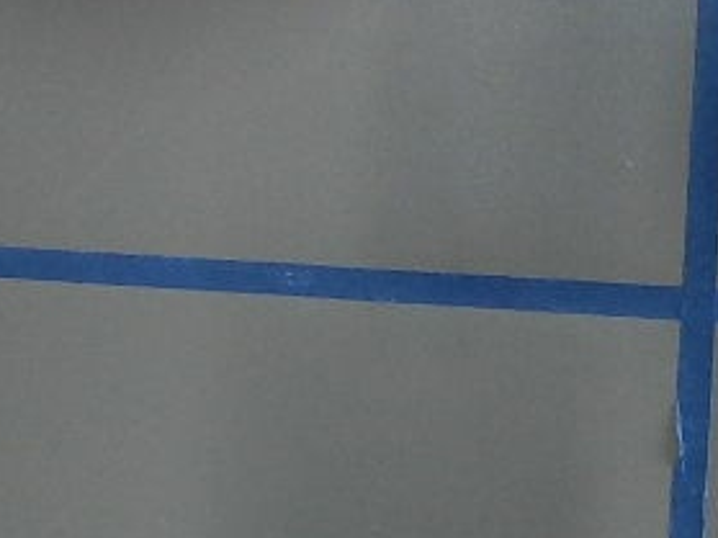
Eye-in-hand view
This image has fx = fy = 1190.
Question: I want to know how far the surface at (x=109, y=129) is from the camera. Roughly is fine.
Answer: Around 39 centimetres.

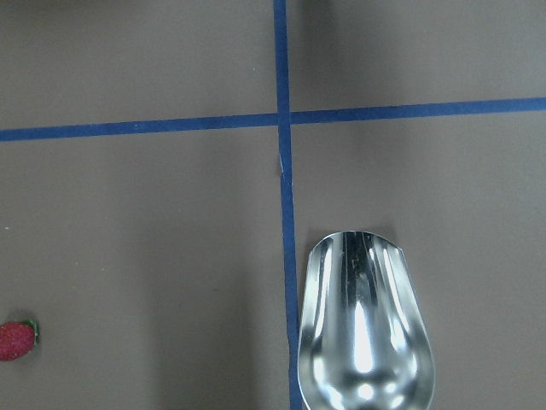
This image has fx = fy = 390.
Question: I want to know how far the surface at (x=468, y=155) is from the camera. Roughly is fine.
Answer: Around 31 centimetres.

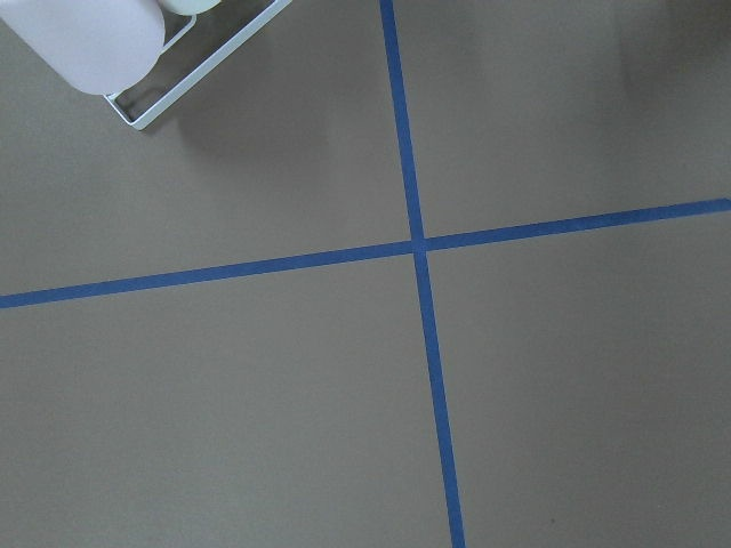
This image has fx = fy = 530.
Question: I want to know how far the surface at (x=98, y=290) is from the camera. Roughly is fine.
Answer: Around 42 centimetres.

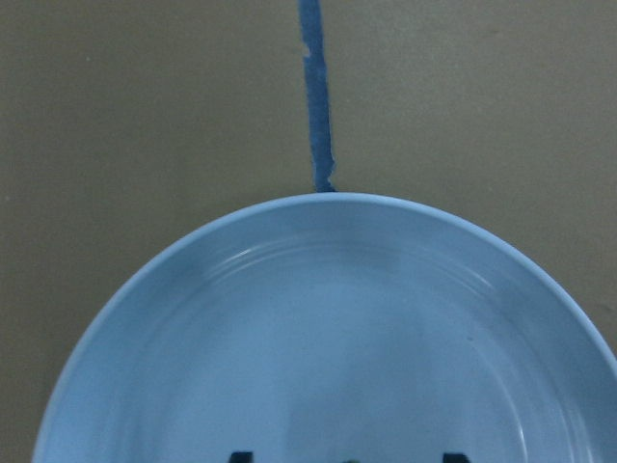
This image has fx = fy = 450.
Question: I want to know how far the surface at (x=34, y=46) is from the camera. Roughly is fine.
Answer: Around 19 centimetres.

